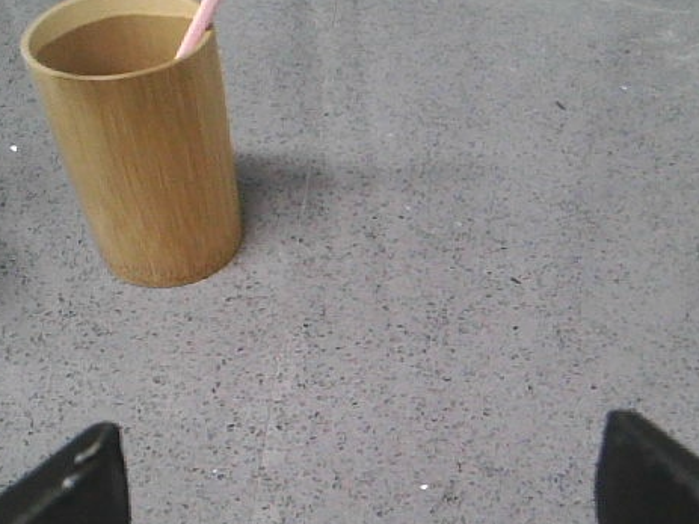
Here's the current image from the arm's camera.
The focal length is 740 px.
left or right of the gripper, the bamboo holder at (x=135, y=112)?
Left.
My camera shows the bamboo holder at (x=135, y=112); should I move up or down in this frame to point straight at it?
Up.
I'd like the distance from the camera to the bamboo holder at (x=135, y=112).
31 cm.
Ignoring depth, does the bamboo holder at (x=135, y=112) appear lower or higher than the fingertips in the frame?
Higher.
